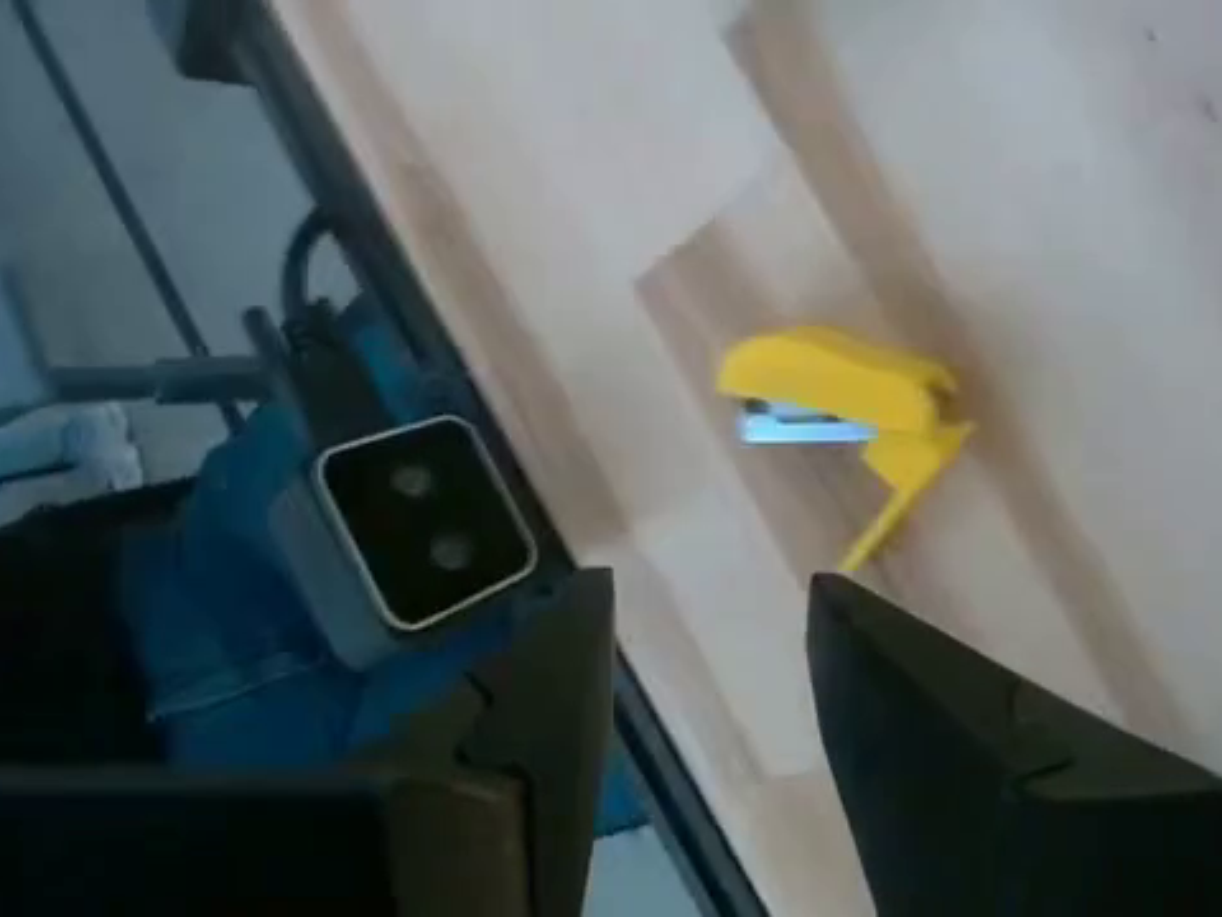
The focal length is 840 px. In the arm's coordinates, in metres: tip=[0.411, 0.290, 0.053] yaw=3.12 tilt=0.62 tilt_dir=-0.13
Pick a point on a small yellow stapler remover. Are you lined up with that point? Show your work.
Small yellow stapler remover: at (828, 390)
Where the gripper would land, going straight down: (881, 481)
Error right in the image ≈ -0.005 m
Error up in the image ≈ 0.020 m
Image right, in the arm's axes = (cos(yaw), sin(yaw)) = (cos(3.12), sin(3.12)) = (-1.000, 0.022)
Image up, in the arm's axes = (-sin(yaw), cos(yaw)) = (-0.022, -1.000)
Move = error right × image right + error up × image up = -0.005 × (-1.000, 0.022) + 0.020 × (-0.022, -1.000) = (0.005, -0.020) m
Target = tip + move = (0.411, 0.290) + (0.005, -0.020) = (0.416, 0.270) m
Distance to move = √(0.005² + (-0.020)²) = 0.021 m
Lined up (within 0.02 m)? 0.021 ≥ 0.02, so no
